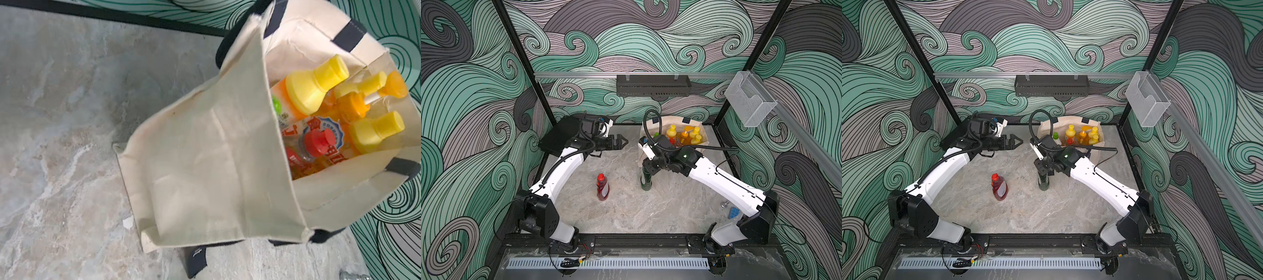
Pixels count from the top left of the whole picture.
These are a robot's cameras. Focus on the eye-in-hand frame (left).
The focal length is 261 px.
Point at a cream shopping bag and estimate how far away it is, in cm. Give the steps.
Position in the image: (206, 163)
Opposite edges: (199, 86), (344, 226)
Size in pixels = √((344 − 199)² + (226 − 86)²) = 202 px
Real size ≈ 16.5 cm
Depth = focal length × real size / size in pixels = 261 × 16.5 / 202 = 21.3 cm
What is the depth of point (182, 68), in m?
0.503
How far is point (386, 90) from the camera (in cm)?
30.4
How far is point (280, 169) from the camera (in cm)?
17.4
